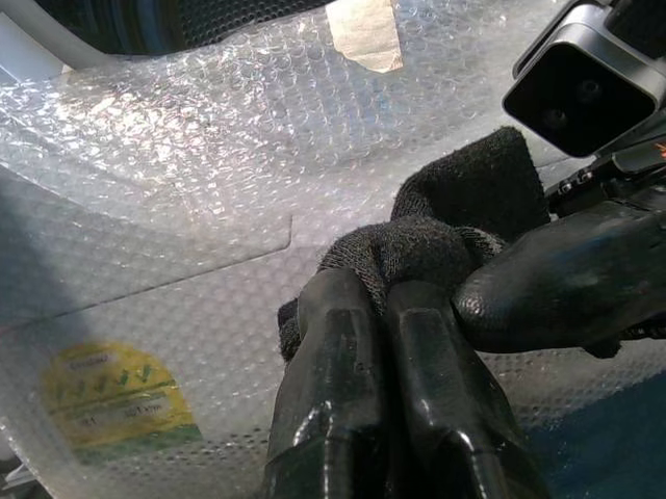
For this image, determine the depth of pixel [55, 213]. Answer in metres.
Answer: about 0.215 metres
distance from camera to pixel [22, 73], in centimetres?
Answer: about 20.7 centimetres
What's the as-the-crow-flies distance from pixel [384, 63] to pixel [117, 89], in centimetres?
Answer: about 13.6 centimetres
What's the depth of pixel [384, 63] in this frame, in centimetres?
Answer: about 21.5 centimetres
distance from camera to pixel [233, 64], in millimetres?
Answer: about 217 millimetres
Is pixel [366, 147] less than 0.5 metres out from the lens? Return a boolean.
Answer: true
